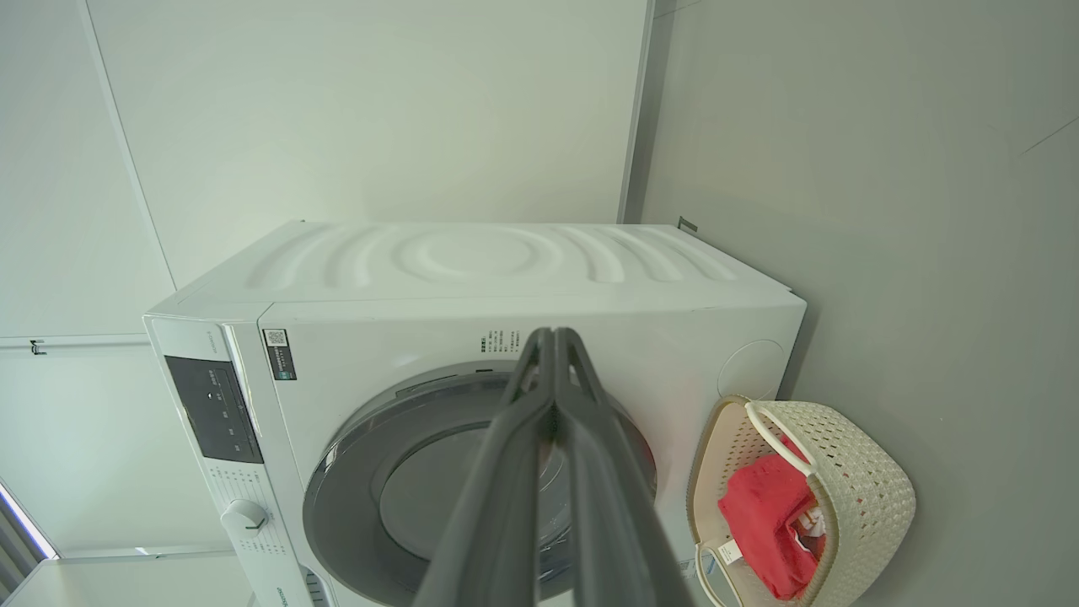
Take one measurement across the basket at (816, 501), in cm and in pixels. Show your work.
Actual size ≈ 23.3 cm
Endpoints: (689, 501), (915, 501)
Apparent size = 915 - 689 = 226 px
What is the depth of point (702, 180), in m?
0.718
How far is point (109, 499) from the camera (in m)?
1.045
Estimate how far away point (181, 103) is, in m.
0.748
